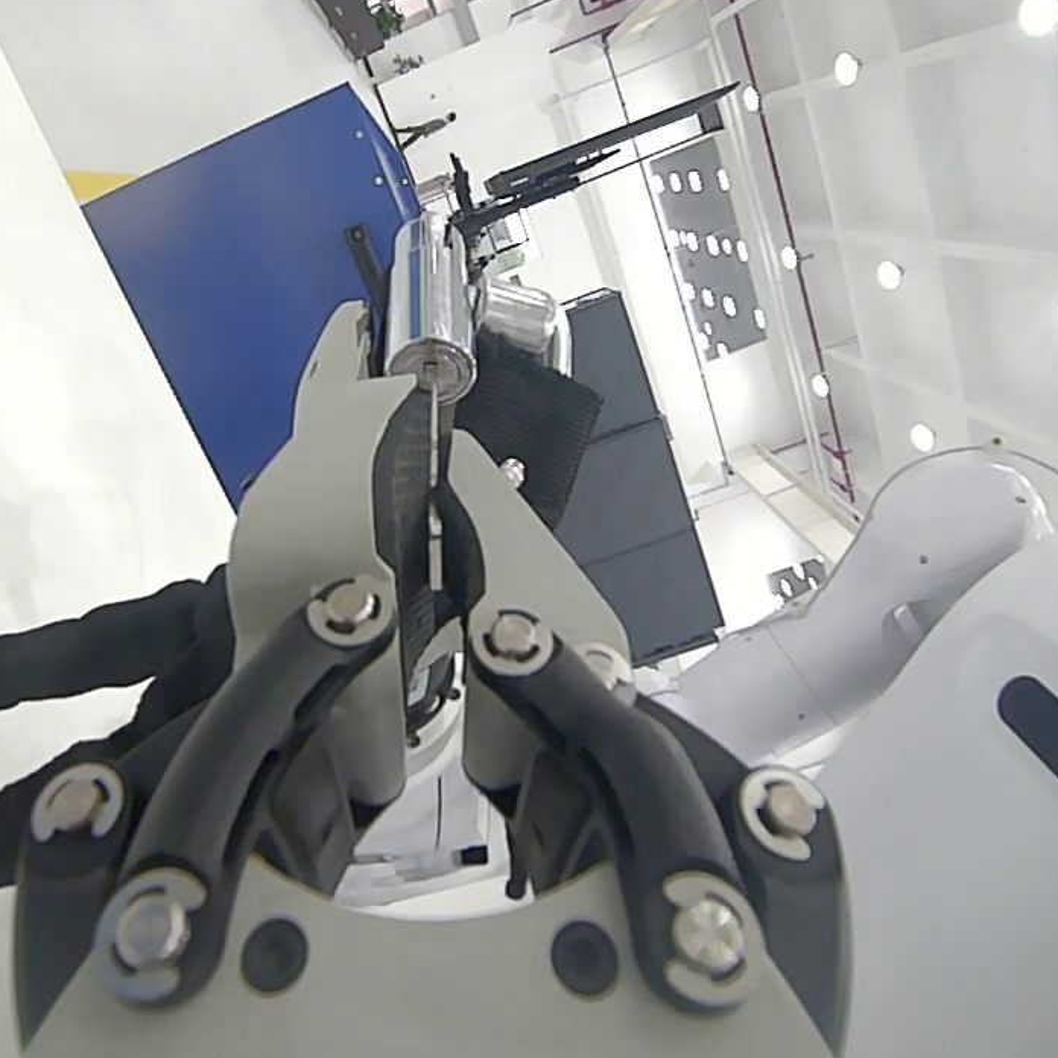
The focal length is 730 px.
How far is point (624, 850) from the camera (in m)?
0.067
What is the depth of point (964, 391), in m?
5.493
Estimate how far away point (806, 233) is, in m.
6.748
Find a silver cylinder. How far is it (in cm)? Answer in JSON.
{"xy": [429, 316], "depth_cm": 14.3}
